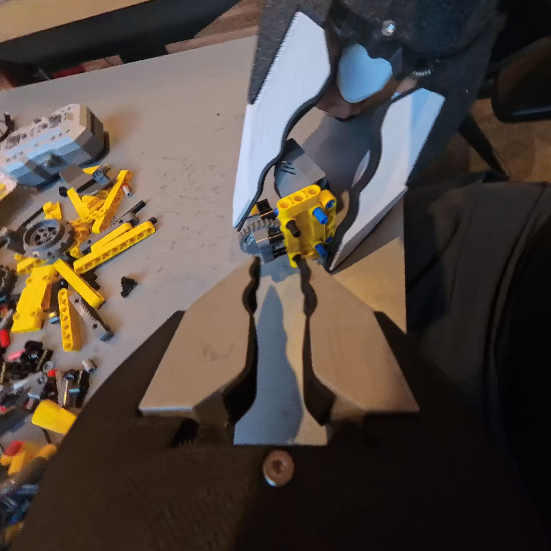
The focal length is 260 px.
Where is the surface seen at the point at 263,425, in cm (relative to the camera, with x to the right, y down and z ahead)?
(-0.6, 8.5, 14.5)

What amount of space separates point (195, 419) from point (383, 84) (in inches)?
7.04

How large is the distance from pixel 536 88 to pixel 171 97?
0.366 meters

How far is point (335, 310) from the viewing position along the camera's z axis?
93 millimetres

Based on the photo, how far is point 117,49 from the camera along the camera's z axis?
0.408 metres

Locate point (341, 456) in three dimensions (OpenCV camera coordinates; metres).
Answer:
(0.013, 0.035, 0.050)

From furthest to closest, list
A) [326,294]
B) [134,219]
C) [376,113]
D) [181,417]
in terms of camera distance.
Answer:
[134,219] > [376,113] > [326,294] > [181,417]

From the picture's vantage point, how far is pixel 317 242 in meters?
0.155

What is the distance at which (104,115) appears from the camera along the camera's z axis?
334 millimetres

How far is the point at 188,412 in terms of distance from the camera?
6.2 centimetres

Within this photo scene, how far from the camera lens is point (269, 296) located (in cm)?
17.8

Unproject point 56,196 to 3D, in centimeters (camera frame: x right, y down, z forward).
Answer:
(-23.1, -8.2, 28.7)

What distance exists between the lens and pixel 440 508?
0.043 meters

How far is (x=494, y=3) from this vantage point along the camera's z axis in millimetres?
109

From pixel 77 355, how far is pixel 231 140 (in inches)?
8.73

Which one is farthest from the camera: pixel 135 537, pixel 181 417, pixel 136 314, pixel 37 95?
pixel 37 95

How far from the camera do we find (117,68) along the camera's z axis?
0.378m

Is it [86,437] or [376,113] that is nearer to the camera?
[86,437]

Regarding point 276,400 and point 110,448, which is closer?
point 110,448

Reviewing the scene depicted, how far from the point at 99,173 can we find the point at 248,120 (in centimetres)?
20.1

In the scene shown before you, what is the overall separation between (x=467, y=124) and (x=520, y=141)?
29.4 centimetres

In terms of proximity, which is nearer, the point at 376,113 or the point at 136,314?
the point at 376,113

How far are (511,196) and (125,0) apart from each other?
469 millimetres
